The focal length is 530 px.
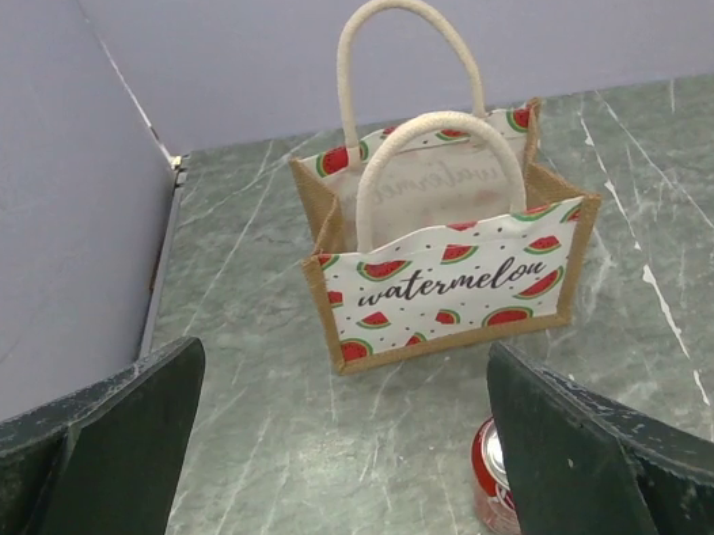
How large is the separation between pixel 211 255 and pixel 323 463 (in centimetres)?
27.8

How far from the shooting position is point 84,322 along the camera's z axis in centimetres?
49.5

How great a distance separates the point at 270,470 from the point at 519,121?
0.367m

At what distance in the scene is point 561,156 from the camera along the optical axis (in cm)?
61.8

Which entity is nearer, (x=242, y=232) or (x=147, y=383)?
(x=147, y=383)

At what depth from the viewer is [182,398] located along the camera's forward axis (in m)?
0.131

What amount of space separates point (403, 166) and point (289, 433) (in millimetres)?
265

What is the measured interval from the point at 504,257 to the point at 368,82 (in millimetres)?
350

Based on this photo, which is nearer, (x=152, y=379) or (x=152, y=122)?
(x=152, y=379)

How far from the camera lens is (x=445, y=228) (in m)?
0.386

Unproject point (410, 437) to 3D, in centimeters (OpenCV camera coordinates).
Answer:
(4.6, 14.6, 45.2)

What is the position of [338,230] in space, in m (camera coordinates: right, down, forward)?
(-0.015, -0.030, 0.427)

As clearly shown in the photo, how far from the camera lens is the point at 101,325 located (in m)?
0.519

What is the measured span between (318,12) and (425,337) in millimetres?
376

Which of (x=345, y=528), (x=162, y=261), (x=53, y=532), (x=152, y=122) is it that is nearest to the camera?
(x=53, y=532)

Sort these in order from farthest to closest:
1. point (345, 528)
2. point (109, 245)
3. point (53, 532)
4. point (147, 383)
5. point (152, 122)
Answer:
point (152, 122)
point (109, 245)
point (345, 528)
point (147, 383)
point (53, 532)

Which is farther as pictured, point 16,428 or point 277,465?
point 277,465

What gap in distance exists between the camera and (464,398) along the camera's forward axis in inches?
18.32

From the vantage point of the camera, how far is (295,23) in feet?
1.979

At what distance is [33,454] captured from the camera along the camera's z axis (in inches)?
2.66

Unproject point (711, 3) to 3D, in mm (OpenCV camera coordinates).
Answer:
(395, -294, 602)

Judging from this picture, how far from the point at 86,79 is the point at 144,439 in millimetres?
570

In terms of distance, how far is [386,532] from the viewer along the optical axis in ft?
1.345
